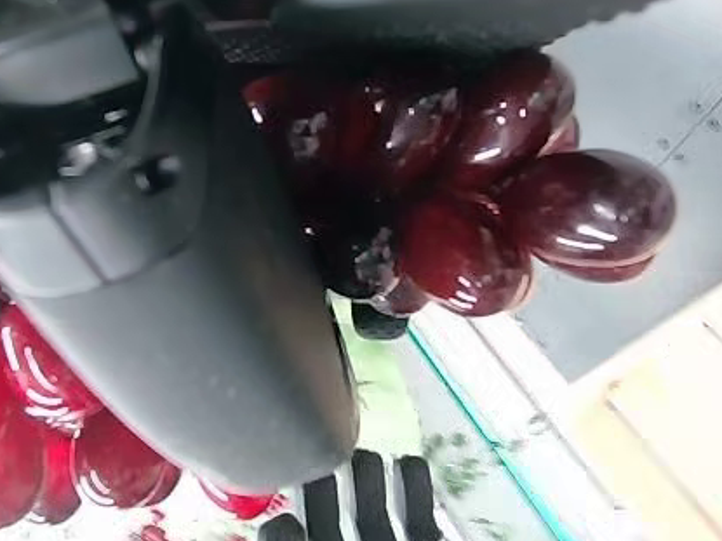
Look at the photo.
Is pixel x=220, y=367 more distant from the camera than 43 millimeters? yes
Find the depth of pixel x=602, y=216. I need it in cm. 9.5 centimeters
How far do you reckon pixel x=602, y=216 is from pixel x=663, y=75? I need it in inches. 16.9 inches
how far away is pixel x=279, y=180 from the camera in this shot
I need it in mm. 73 millimeters
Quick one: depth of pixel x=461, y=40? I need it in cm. 8.0 centimeters
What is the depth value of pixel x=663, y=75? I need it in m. 0.442 meters
